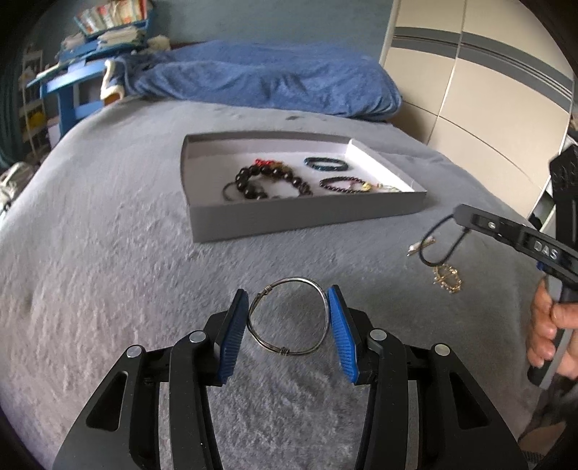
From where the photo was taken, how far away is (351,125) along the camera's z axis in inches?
27.13

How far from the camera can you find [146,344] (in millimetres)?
101

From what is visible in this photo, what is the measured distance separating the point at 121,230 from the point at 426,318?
276mm

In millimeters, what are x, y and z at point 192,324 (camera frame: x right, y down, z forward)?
(-59, 52, 120)

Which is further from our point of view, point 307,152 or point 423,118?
point 423,118

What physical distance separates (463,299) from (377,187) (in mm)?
199

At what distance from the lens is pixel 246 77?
72.2cm

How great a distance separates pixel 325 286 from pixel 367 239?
0.08m

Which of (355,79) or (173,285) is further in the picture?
(355,79)

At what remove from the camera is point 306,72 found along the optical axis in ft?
2.71

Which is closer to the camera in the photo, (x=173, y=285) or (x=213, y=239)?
(x=173, y=285)

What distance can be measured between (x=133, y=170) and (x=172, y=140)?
12.6 centimetres

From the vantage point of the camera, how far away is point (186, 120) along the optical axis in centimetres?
44.0

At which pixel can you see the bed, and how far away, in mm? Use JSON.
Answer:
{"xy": [108, 253], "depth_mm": 140}

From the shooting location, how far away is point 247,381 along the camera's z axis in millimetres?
101

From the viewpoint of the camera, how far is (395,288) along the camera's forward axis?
0.17 meters

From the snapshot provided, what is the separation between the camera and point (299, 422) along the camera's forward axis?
8.6 centimetres

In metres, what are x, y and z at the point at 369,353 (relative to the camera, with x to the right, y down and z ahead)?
(0.029, 0.042, 0.070)
